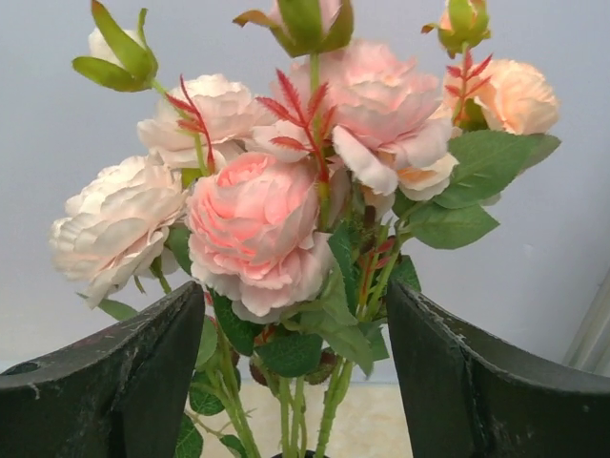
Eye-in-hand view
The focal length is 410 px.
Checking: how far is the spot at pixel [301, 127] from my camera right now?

Looking through the camera, the spot at pixel [301, 127] is about 151 millimetres away.

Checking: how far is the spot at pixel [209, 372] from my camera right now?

Looking through the camera, the spot at pixel [209, 372] is about 219 millimetres away.

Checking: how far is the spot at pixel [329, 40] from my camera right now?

Looking through the camera, the spot at pixel [329, 40] is about 153 millimetres away.

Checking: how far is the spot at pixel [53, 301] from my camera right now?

Looking through the camera, the spot at pixel [53, 301] is about 510 millimetres away.

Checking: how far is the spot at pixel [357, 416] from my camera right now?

Looking through the camera, the spot at pixel [357, 416] is about 512 millimetres away.

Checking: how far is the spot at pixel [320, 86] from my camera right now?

Looking through the camera, the spot at pixel [320, 86] is about 152 millimetres away.

